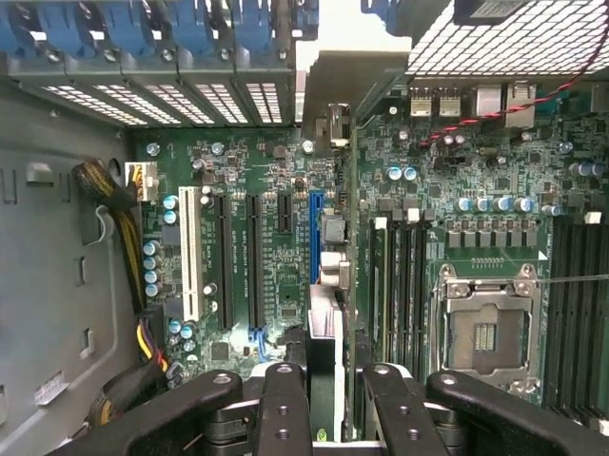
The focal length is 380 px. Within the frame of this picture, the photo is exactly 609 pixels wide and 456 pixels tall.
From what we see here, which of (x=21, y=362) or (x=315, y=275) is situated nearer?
(x=21, y=362)

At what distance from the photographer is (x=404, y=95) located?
0.22m

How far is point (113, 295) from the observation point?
8.80 inches

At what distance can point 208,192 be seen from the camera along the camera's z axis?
0.778ft

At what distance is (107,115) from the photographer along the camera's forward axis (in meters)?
0.20

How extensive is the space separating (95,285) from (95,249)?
0.065ft

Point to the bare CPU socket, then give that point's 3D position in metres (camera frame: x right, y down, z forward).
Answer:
[485, 328], at (0.125, 0.066, 0.255)

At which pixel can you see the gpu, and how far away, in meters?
(325, 328), 0.126 meters

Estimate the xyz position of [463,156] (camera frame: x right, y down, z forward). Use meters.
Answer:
(0.100, -0.048, 0.233)

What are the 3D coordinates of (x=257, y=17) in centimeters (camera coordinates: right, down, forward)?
(-1.5, -6.8, 11.8)

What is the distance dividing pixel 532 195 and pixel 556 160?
2.8 centimetres

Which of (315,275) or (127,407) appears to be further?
(315,275)

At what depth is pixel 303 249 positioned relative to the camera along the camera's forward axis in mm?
249

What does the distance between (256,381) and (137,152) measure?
0.618 ft

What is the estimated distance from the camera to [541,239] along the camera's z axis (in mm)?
252

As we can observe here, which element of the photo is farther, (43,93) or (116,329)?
(116,329)

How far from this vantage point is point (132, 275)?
24.0cm

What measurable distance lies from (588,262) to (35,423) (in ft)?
1.07

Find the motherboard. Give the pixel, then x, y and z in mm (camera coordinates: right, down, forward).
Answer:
[266,180], at (-24, -34, 245)

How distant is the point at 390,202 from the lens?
242mm
